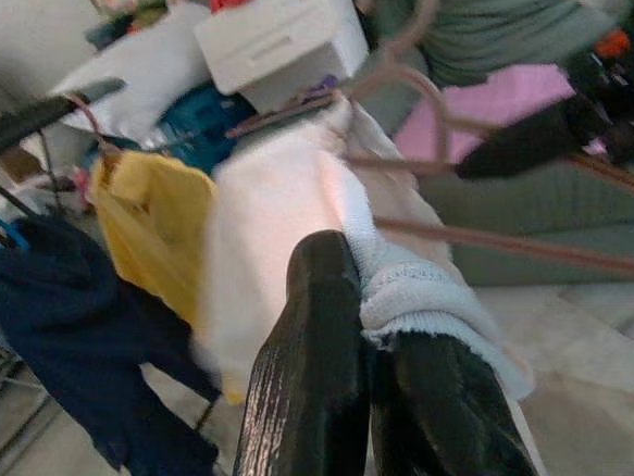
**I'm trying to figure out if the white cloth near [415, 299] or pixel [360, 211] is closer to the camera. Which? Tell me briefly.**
The closer one is the white cloth near [415, 299].

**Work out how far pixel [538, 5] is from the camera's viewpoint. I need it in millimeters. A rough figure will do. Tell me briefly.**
Estimated at 1024 mm.

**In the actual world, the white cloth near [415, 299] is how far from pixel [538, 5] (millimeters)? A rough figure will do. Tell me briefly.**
Estimated: 1228 mm.

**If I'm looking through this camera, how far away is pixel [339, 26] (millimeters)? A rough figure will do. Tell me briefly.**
1035 mm or so.

